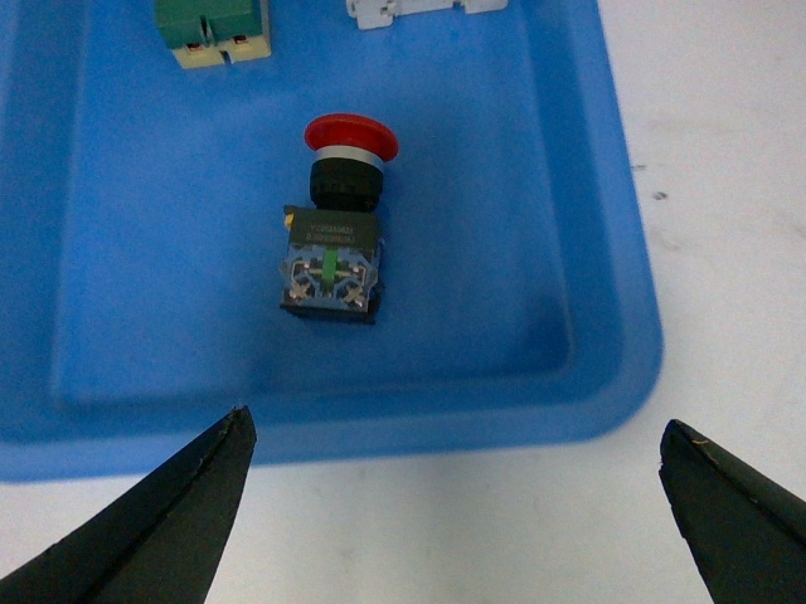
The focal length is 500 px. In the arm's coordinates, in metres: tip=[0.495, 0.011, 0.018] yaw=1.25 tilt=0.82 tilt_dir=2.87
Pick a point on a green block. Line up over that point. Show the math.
Green block: at (212, 20)
Where the gripper would land: (436, 433)
Offset right in the image ≈ -0.092 m
Offset up in the image ≈ 0.164 m
Image right, in the arm's axes = (cos(yaw), sin(yaw)) = (cos(1.25), sin(1.25)) = (0.315, 0.949)
Image up, in the arm's axes = (-sin(yaw), cos(yaw)) = (-0.949, 0.315)
Move = offset right × image right + offset up × image up = -0.092 × (0.315, 0.949) + 0.164 × (-0.949, 0.315) = (-0.185, -0.036) m
New position = tip + move = (0.495, 0.011) + (-0.185, -0.036) = (0.310, -0.025) m
Length of the move = √((-0.185)² + (-0.036)²) = 0.188 m
Lined up already (within 0.02 m)? 0.188 ≥ 0.02, so no
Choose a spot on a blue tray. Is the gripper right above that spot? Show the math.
Blue tray: at (125, 252)
Where the gripper would land: (436, 433)
Offset right in the image ≈ -0.134 m
Offset up in the image ≈ 0.076 m
Image right, in the arm's axes = (cos(yaw), sin(yaw)) = (cos(1.25), sin(1.25)) = (0.315, 0.949)
Image up, in the arm's axes = (-sin(yaw), cos(yaw)) = (-0.949, 0.315)
Move = offset right × image right + offset up × image up = -0.134 × (0.315, 0.949) + 0.076 × (-0.949, 0.315) = (-0.114, -0.103) m
New position = tip + move = (0.495, 0.011) + (-0.114, -0.103) = (0.381, -0.092) m
Length of the move = √((-0.114)² + (-0.103)²) = 0.154 m
Lined up (within 0.02 m)? 0.154 ≥ 0.02, so no
